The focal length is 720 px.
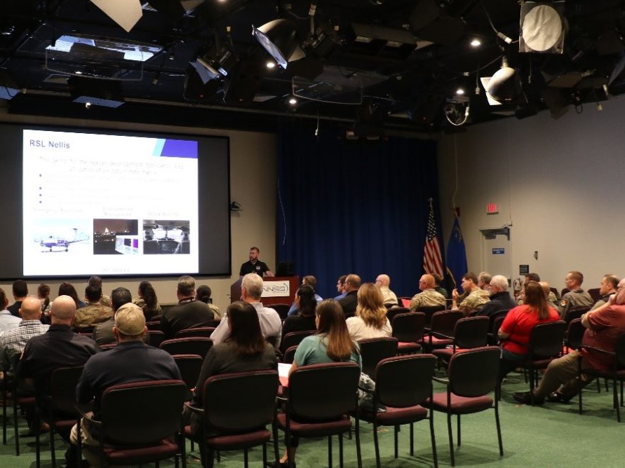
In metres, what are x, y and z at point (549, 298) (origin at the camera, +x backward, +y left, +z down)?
(-9.02, -2.86, 0.78)

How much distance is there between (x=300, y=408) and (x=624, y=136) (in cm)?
1061

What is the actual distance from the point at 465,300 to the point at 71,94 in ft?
19.0

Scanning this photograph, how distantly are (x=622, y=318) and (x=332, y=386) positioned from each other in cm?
336

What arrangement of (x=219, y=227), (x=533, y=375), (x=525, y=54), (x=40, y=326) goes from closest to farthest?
(x=40, y=326)
(x=533, y=375)
(x=525, y=54)
(x=219, y=227)

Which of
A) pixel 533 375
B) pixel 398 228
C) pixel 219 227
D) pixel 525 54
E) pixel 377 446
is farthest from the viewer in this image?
pixel 398 228

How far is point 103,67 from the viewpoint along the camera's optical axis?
991 centimetres

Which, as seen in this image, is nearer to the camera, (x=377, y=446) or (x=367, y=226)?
(x=377, y=446)

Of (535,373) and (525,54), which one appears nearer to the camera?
(535,373)

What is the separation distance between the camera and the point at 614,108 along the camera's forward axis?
13.2 metres

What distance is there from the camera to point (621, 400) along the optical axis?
710 centimetres

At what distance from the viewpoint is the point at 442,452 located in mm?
5362

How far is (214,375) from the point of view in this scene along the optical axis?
4.14 meters

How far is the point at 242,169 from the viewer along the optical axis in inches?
549

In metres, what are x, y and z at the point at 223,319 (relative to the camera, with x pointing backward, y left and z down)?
(-5.48, 0.68, 0.65)

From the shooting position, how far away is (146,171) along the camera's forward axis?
40.9 feet

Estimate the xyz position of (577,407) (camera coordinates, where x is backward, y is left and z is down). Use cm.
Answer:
(-685, -243, 159)

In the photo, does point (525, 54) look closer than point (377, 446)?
No

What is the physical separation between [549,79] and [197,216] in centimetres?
645

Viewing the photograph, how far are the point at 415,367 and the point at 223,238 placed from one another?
892cm

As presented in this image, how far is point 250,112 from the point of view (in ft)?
45.8

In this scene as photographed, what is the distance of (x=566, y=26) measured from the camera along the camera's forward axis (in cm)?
649

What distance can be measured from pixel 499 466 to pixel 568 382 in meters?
2.25
